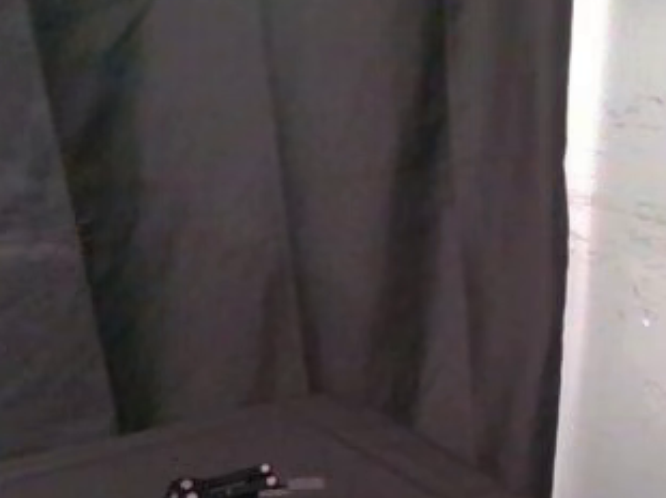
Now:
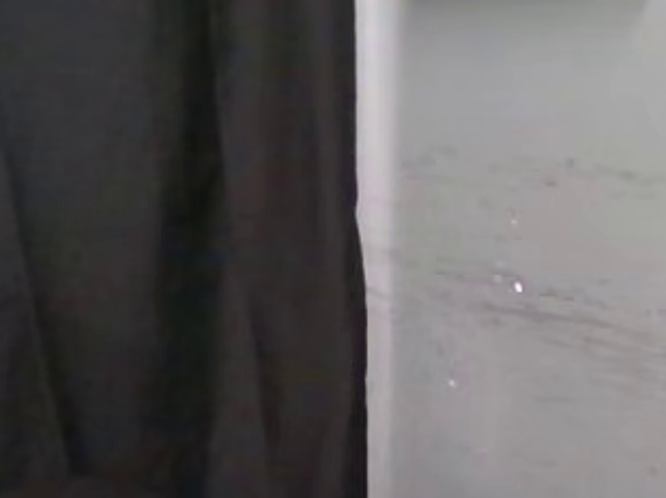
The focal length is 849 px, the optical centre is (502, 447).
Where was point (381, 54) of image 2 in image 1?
[595, 7]
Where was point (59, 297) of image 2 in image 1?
[309, 235]
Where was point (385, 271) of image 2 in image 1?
[585, 215]
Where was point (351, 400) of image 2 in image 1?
[550, 335]
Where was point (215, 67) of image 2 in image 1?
[448, 25]
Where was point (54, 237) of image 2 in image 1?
[309, 182]
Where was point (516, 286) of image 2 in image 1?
out of view
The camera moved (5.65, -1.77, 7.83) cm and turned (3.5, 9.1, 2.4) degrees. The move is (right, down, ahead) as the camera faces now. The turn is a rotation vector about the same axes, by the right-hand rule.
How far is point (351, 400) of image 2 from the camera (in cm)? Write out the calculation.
Same point in image 1: (550, 335)
Lens distortion: small
With the camera's turn undone = (550, 335) rotated by (-3.5, -9.1, -2.4) degrees = (411, 388)
Disparity in x = 411 - 351 = 60 px
Pixels from centre = 411 - 502 = -91 px
Depth = (focal length · move right - pixels from centre · move ahead) / disparity = (849 · 5.65 - (-91) · 7.83) / 60 = (4796.85 - (-712.53)) / 60 = 5509.38 / 60 = 91.8 cm
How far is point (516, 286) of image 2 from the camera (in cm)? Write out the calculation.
Same point in image 1: out of view, so can't triangulate
Estimated depth ≈ 80.1 cm
